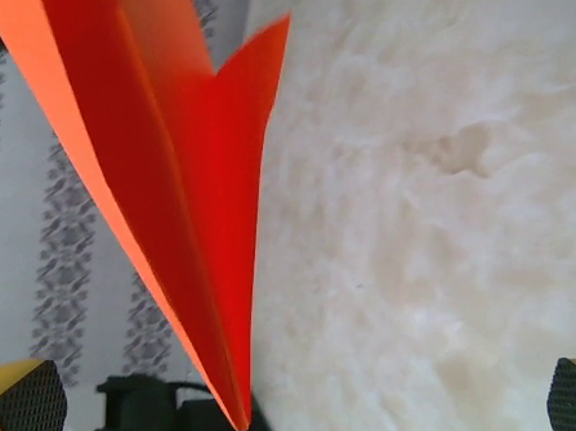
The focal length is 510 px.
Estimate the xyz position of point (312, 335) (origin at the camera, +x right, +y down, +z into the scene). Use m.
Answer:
(0.020, 0.097, 0.414)

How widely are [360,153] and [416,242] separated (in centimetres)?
9.7

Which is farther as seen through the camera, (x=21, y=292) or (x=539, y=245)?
(x=21, y=292)

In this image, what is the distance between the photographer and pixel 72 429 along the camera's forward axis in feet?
1.46

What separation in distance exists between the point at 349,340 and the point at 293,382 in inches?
4.30

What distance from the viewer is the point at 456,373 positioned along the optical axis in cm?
25.2

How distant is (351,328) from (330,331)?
33 millimetres

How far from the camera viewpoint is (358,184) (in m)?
0.36

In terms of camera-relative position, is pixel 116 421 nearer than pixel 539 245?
No

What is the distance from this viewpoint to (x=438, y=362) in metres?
0.27

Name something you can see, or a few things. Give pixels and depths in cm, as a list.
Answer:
- paper (138, 124): 10.0 cm

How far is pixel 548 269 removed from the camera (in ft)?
0.68

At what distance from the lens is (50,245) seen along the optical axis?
2.410 feet

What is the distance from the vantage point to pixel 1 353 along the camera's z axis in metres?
0.74

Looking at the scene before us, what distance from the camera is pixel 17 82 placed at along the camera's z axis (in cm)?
67.8

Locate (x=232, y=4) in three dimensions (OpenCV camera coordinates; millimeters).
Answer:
(-82, -313, 739)

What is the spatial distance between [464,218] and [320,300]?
0.18 m

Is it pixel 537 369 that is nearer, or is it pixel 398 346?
pixel 537 369
